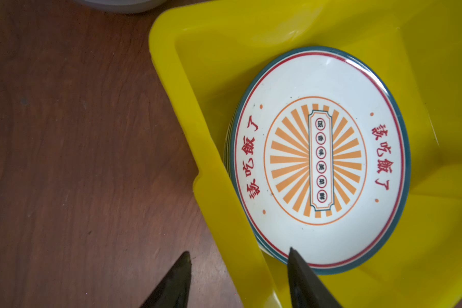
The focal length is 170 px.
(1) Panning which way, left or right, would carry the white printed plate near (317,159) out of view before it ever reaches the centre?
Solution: left
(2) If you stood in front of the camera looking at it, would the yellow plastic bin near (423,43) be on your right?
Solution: no
